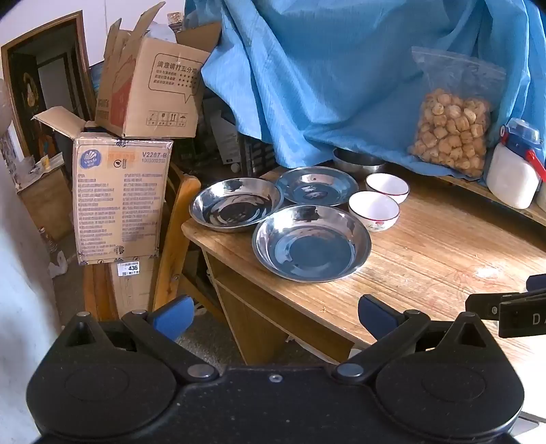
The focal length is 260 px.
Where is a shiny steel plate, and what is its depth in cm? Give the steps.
Location: (313, 185)
Edge pixels: (276, 183), (358, 188)
Size in pixels = √((358 − 276)² + (188 − 183)²) = 82 px
True size ≈ 15.8 cm
Depth = focal length × true size ÷ size in pixels = 260 × 15.8 ÷ 82 = 50.1 cm
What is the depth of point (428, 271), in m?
0.324
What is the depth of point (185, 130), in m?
0.479
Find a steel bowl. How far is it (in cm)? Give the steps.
Location: (300, 242)
Edge pixels: (252, 243), (371, 243)
Size in pixels = 371 − 252 = 119 px
True size ≈ 16.2 cm
Depth = focal length × true size ÷ size in pixels = 260 × 16.2 ÷ 119 = 35.4 cm
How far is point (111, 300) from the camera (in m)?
0.615
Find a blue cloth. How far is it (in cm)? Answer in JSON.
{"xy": [311, 77], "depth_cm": 49.6}
